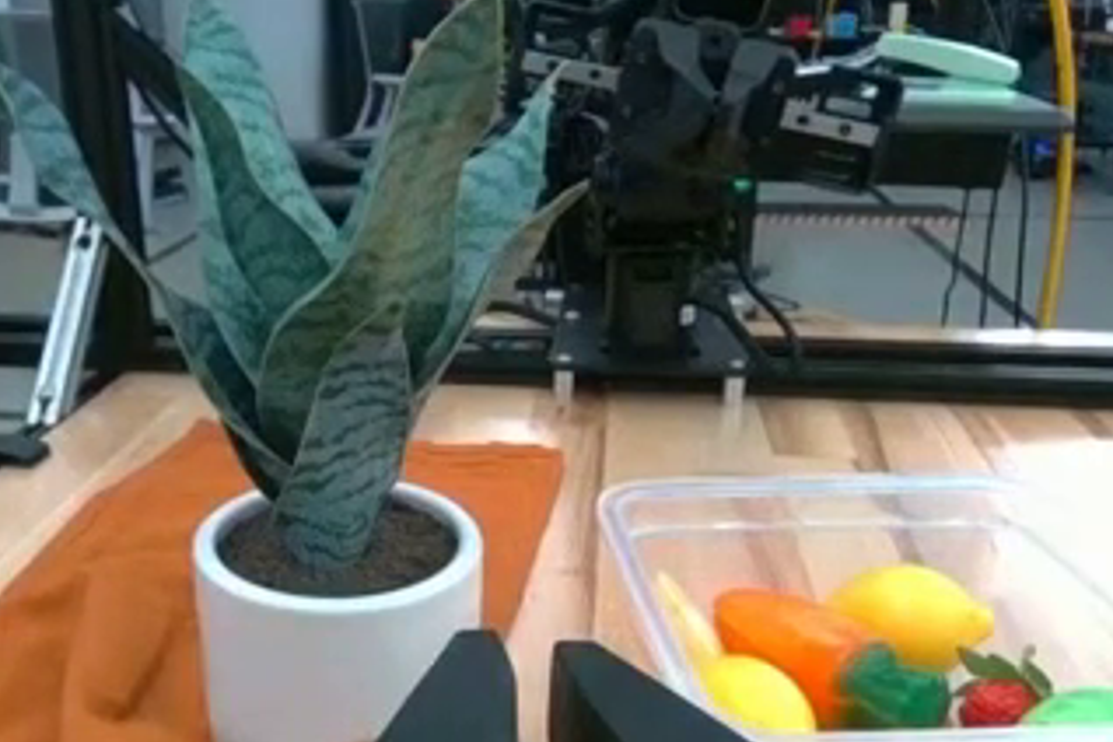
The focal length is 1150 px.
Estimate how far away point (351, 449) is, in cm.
32.9
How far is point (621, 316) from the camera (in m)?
0.739
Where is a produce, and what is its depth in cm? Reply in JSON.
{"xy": [908, 603], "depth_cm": 39.9}
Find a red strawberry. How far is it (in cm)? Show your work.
Position in the image: (1009, 687)
Edges: (956, 690), (1050, 686)
Span in the image = sqrt((1050 - 956)^2 + (690 - 686)^2) = 94 px
Real span: about 3.1 cm
Distance from the camera = focal length * real span / span in the image = 1150 * 3.1 / 94 = 37.9 cm
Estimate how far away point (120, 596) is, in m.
0.456
